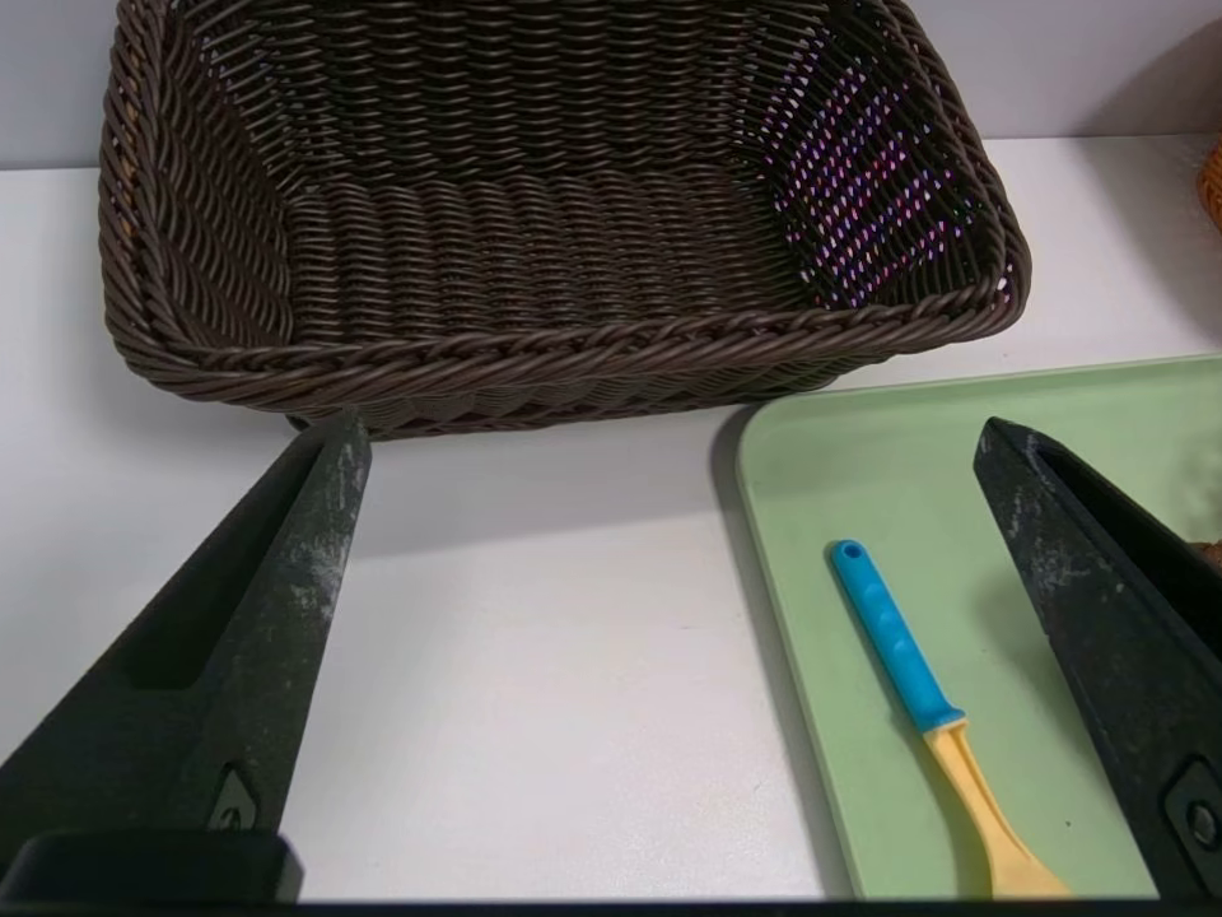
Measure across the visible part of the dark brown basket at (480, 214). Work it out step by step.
Actual size ≈ 30.0 cm
Opposite edges: (101, 218), (1013, 218)
Apparent size = 1013 − 101 = 912 px
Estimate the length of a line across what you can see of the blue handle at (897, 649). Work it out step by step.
Actual size ≈ 7.6 cm
Opposite edges: (835, 545), (943, 725)
Apparent size = √((943 − 835)² + (725 − 545)²) = 210 px
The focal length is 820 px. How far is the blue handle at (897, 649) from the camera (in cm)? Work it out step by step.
Depth = focal length × actual size ÷ apparent size = 820 × 7.6 ÷ 210 = 29.7 cm
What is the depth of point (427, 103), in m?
0.364
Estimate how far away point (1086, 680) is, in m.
0.095
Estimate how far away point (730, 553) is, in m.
0.330
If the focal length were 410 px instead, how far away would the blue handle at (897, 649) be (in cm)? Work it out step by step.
Depth = focal length × actual size ÷ apparent size = 410 × 7.6 ÷ 210 = 14.8 cm
